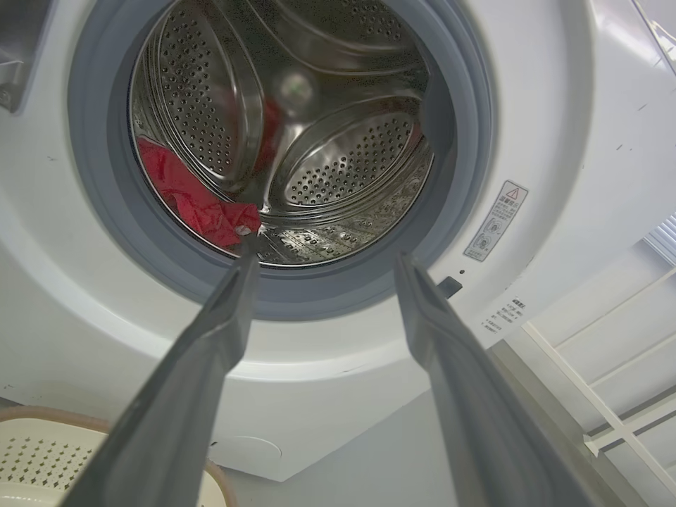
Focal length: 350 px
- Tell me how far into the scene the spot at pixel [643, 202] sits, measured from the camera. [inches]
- 12.0 in
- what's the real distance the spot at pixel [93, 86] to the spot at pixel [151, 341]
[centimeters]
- 25.9 cm
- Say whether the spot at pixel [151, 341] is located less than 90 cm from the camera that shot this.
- Yes
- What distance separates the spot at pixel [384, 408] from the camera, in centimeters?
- 46.6 cm
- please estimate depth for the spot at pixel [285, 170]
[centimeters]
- 69.0 cm
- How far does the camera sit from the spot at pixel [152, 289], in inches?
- 13.9 in
